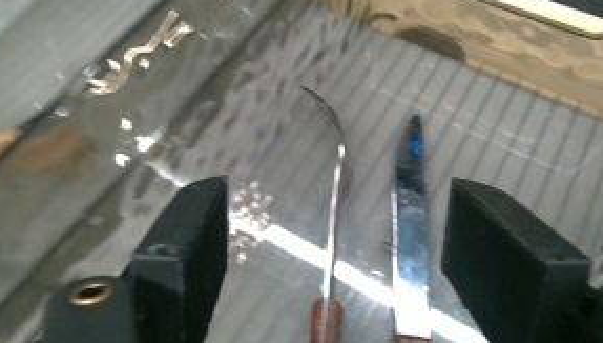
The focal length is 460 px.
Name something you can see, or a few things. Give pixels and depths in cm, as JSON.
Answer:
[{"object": "knife", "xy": [410, 240], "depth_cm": 19.5}]

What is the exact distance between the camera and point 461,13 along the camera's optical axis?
241mm

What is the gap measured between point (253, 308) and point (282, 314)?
0.041 feet

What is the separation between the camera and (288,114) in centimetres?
23.4

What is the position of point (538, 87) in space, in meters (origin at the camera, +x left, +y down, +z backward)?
(-0.123, -0.044, -0.239)

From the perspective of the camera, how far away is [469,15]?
23.9cm

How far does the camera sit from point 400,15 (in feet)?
0.85

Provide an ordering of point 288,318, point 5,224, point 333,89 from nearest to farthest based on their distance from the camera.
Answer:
point 5,224
point 288,318
point 333,89

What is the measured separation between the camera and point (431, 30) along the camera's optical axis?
0.26 metres

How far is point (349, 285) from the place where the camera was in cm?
19.1

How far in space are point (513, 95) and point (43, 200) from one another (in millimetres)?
220

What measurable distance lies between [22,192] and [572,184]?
8.89 inches

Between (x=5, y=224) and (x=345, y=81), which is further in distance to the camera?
(x=345, y=81)

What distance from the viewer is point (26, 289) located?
0.18 m

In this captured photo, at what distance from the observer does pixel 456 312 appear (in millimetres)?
184

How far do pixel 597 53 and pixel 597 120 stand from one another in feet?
0.11

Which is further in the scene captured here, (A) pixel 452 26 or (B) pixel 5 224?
(A) pixel 452 26

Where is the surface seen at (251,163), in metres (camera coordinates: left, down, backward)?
(0.024, -0.004, -0.221)
